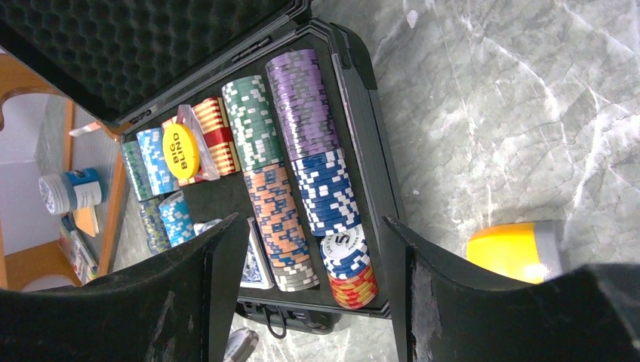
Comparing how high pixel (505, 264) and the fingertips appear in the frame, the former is lower.
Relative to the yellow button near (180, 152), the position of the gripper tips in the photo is lower.
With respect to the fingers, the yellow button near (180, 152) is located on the left.
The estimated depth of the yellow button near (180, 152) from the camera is 29 cm.
